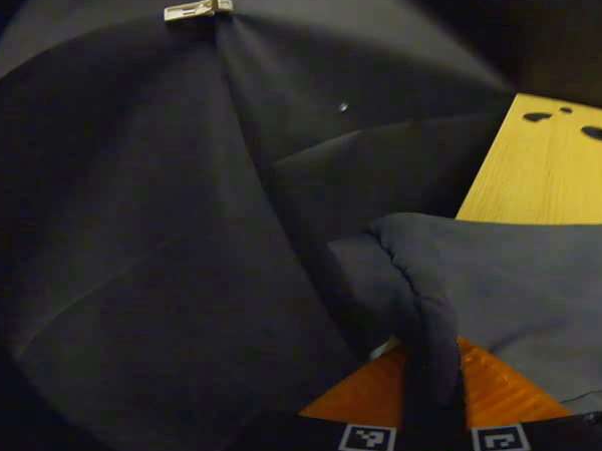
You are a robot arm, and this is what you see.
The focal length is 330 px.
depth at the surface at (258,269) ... 510 mm
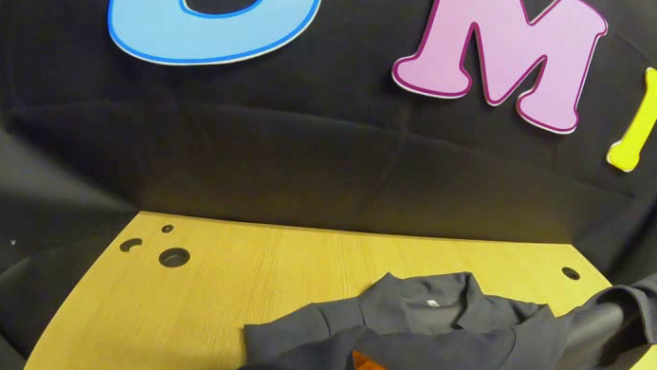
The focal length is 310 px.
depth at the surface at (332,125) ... 424 mm
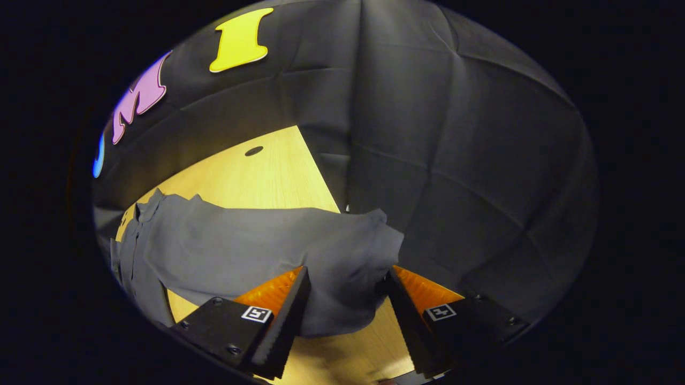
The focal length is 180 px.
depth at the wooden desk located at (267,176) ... 299 mm
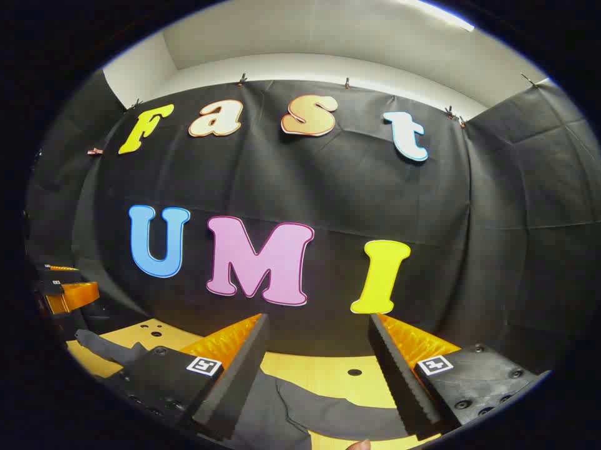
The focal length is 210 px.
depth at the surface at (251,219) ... 629 mm
